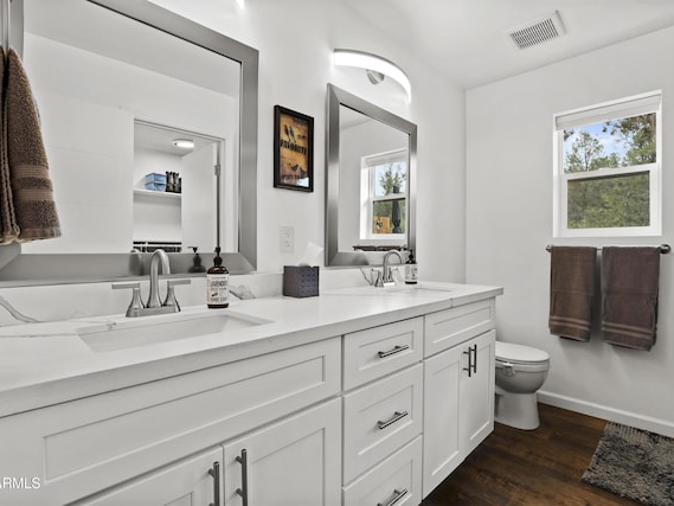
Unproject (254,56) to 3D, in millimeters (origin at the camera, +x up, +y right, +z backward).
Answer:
(797, -336, -1521)

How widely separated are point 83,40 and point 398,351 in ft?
4.44

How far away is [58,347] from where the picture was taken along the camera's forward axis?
76 centimetres

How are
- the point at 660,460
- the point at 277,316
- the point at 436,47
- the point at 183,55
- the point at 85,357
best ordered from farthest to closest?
the point at 436,47
the point at 660,460
the point at 183,55
the point at 277,316
the point at 85,357

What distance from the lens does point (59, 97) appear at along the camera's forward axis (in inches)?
41.5

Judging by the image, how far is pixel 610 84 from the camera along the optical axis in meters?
2.35

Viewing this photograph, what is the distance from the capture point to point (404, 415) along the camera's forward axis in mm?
1285

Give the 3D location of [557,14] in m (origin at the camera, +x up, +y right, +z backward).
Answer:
(1.30, 1.20, -2.05)

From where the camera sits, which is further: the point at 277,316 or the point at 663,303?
the point at 663,303

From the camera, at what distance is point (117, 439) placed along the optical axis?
639 millimetres

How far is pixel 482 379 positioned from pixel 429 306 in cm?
69

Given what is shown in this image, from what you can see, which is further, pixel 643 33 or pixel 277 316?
pixel 643 33

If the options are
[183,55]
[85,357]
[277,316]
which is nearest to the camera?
[85,357]

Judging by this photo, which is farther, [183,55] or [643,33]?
[643,33]

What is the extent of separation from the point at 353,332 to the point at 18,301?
897 mm

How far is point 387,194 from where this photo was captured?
87.0 inches

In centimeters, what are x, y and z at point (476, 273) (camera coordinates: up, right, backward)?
(-16, 109, -294)

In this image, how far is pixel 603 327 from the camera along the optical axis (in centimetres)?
230

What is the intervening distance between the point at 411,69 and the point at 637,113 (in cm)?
142

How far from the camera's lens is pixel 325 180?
73.2 inches

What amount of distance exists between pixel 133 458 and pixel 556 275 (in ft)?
8.44

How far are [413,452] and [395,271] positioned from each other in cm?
110

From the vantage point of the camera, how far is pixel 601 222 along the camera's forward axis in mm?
2459
